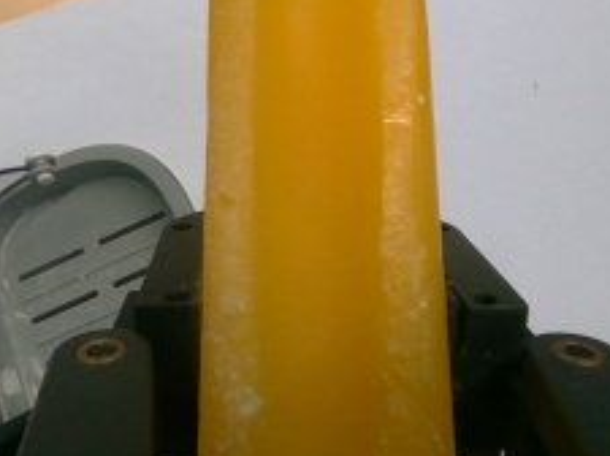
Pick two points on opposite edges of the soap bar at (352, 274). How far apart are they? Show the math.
Real size ≈ 3.1 cm
Edges: (204, 274), (440, 274)
Size in pixels = 440 − 204 = 236 px
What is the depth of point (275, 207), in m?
0.077
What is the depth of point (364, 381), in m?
0.073
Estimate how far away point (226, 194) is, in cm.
7.9
